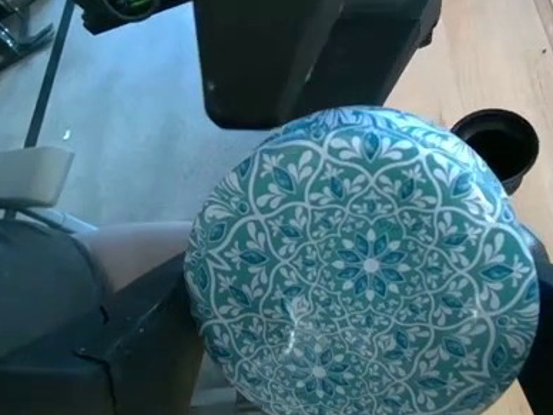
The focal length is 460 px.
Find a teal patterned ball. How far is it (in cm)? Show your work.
Location: (359, 270)
Endpoints: (204, 338), (516, 221)
Apparent size = √((516 − 204)² + (338 − 221)²) = 333 px
Real size ≈ 6.1 cm
Distance = focal length × real size ÷ apparent size = 460 × 6.1 ÷ 333 = 8.4 cm
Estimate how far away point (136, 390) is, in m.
0.07
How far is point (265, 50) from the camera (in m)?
0.07
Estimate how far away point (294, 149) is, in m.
0.07
